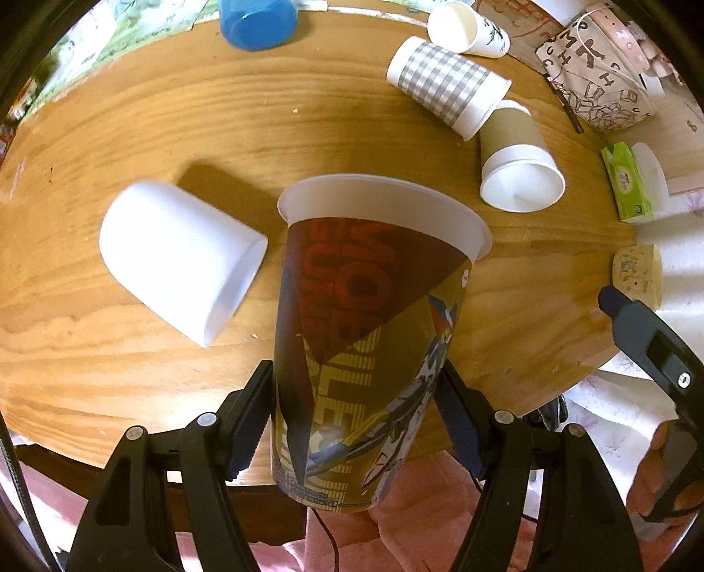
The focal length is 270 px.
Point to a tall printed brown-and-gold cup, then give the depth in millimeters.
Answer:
[365, 335], 72 millimeters

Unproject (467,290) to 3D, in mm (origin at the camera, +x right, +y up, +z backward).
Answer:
(89, 3, -196)

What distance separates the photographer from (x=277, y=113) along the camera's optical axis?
0.165 m

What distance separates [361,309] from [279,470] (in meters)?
0.075

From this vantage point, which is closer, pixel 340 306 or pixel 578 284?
pixel 340 306

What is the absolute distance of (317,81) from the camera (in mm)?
171

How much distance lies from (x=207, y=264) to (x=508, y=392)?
0.253 m

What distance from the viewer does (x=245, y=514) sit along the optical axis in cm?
65.8

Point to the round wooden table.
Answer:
(132, 123)

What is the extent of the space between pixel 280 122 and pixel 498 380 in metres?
0.274

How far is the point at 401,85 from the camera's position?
6.56 inches

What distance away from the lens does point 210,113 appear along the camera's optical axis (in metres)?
0.153

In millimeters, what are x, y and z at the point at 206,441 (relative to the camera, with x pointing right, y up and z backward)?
(-42, -43, -61)

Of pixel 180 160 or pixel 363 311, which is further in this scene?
pixel 180 160

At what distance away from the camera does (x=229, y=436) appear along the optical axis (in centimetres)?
6.7

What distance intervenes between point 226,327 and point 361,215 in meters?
0.129

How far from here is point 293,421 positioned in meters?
0.082

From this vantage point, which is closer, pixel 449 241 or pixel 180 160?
pixel 449 241

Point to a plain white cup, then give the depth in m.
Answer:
[181,260], 0.102 m

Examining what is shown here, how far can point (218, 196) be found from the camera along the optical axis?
0.157 meters
